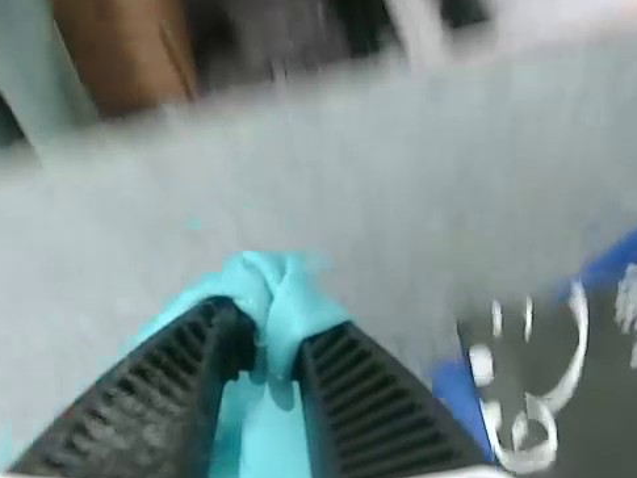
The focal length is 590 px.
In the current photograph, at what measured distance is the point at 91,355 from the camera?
347mm

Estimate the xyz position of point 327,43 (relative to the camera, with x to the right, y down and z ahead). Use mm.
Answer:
(18, -384, 1166)

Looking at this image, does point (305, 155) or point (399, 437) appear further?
point (305, 155)

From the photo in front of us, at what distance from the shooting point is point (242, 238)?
36.1cm

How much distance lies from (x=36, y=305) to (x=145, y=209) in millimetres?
88

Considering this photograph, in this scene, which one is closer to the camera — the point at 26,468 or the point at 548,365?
the point at 26,468

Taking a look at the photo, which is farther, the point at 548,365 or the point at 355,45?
the point at 355,45

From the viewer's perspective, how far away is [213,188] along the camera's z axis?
37.7 centimetres

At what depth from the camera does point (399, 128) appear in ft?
1.222

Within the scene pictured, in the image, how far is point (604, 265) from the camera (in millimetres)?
314

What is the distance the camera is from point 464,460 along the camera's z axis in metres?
0.089

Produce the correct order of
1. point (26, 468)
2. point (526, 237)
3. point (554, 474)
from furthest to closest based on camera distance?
point (526, 237) → point (554, 474) → point (26, 468)

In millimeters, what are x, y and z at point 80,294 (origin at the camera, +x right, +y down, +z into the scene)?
(-146, 34, 363)

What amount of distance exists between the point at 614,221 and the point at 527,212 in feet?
0.145

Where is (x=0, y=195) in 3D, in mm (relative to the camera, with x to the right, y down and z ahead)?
(-216, -30, 401)

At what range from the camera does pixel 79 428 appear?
0.289 ft

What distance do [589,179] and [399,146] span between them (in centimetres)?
10.8

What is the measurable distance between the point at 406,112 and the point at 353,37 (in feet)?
2.737

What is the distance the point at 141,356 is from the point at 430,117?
11.87 inches

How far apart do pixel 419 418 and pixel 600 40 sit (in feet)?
1.162

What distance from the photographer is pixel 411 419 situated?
3.73 inches

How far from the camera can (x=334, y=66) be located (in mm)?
1153

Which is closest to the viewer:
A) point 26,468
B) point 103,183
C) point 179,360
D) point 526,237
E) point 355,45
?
point 26,468
